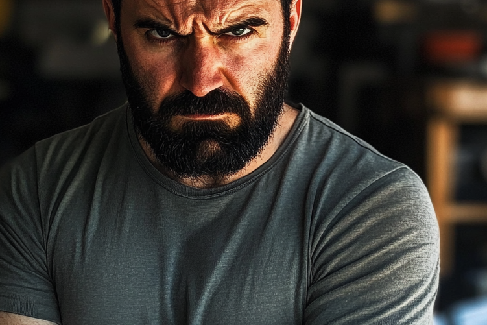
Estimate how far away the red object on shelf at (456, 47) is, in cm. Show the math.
Opposite edges: (424, 47), (481, 47)
Real span: about 29.3 cm
Apparent span = 481 - 424 = 57 px
Focal length: about 810 px
Depth = focal length * real span / apparent span = 810 * 29.3 / 57 = 416.4 cm
